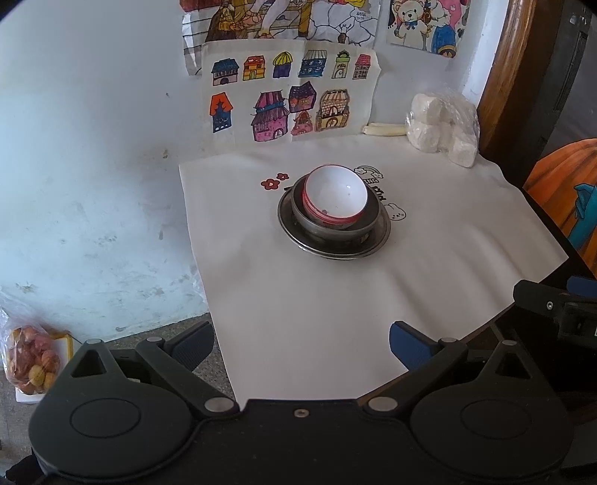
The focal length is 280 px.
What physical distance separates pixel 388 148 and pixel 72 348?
1.217 m

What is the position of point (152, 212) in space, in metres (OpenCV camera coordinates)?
(-0.335, -0.095, 0.562)

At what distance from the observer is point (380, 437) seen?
4.8cm

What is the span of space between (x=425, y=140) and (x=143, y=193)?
0.651 m

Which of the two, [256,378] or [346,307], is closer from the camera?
[256,378]

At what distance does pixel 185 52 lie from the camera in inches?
13.25

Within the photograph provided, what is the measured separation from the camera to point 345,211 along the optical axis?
374mm

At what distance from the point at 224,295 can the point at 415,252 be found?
11.50 inches

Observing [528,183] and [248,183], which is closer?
[248,183]

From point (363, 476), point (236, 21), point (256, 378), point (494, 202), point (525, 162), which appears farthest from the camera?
point (525, 162)

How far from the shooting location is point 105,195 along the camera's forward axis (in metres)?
0.466

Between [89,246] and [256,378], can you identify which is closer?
[256,378]

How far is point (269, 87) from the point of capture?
1.501ft

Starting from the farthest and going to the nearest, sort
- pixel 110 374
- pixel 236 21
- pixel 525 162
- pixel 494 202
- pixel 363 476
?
pixel 525 162
pixel 494 202
pixel 236 21
pixel 110 374
pixel 363 476

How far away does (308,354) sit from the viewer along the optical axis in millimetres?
311

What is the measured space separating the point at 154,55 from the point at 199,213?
0.936ft

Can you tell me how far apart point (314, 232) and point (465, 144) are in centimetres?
47.2

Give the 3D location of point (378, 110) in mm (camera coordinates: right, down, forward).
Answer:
(188, -352, 596)

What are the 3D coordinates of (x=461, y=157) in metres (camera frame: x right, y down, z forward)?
(0.390, -0.238, 0.571)

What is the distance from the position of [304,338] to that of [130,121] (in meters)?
0.459

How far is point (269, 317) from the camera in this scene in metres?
0.336

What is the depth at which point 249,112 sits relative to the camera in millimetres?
485

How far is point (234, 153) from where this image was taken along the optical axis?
52.9 cm
